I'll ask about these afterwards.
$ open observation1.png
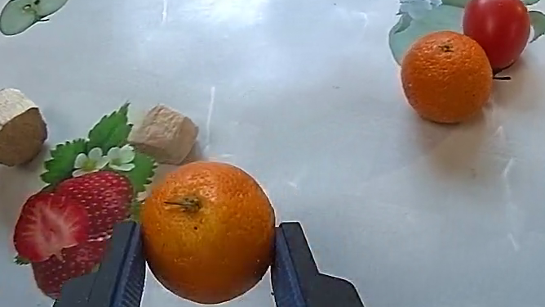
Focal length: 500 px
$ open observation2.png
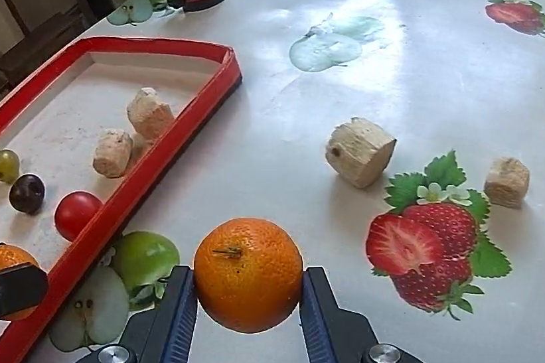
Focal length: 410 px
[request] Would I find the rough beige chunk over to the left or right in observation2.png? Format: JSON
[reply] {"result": "right"}
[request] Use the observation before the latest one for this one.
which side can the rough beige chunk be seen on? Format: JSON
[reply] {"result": "left"}
